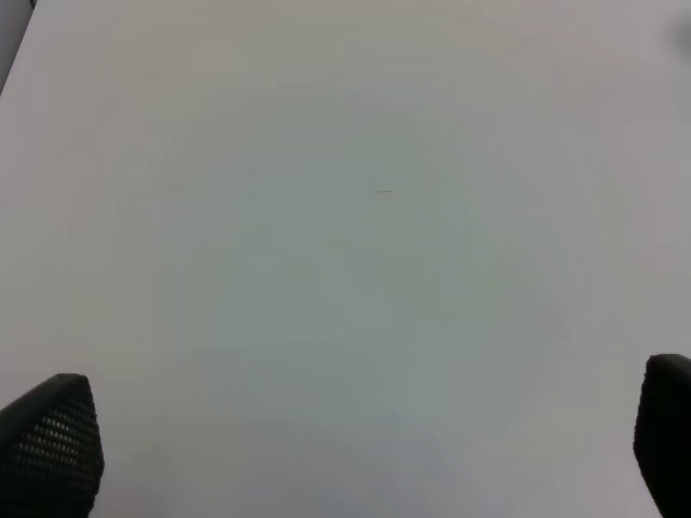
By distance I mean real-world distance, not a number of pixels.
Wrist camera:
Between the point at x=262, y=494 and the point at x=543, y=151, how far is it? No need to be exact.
about 12 inches

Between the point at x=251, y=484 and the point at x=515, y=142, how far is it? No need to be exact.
about 12 inches

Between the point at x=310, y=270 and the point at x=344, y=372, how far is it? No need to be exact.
about 3 inches

